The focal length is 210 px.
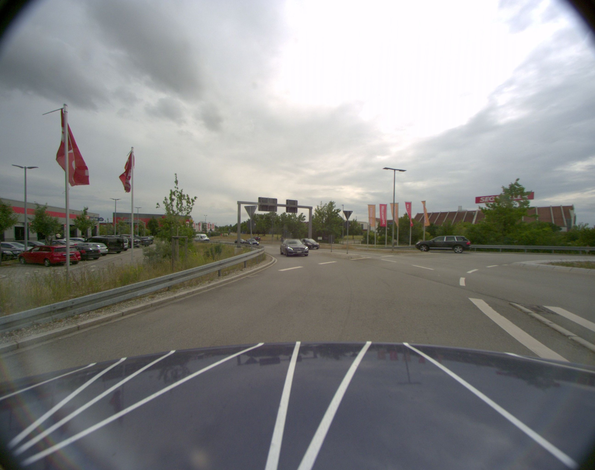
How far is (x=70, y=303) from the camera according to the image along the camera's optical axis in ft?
17.1

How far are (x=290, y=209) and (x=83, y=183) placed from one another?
82.9ft

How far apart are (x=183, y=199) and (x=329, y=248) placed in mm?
19515

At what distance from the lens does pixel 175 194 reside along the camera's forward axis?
35.6ft

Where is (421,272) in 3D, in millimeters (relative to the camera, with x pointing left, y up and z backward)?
(-5398, -1558, -9182)

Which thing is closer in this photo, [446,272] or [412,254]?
[446,272]

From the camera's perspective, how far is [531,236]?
1026 inches

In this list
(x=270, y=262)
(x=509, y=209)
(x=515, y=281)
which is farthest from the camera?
(x=509, y=209)

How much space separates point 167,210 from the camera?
994 centimetres

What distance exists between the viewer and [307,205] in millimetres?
34315

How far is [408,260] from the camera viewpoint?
45.3 ft

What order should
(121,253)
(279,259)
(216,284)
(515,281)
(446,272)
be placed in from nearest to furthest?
(216,284), (515,281), (446,272), (279,259), (121,253)

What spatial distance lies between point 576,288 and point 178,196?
1559 cm

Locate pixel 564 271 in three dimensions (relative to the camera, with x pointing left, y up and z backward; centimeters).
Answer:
(-1190, -151, -937)

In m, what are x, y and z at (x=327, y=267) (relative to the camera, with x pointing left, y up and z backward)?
(-1.48, -1.55, -10.69)

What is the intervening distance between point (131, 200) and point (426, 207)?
117ft

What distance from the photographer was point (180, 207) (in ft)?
34.4

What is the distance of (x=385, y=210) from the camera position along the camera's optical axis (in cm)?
3740

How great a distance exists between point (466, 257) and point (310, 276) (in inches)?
575

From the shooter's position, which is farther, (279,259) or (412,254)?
(412,254)

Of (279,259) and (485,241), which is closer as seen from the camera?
(279,259)

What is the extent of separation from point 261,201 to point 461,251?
82.8 feet

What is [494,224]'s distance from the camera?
28.6 meters
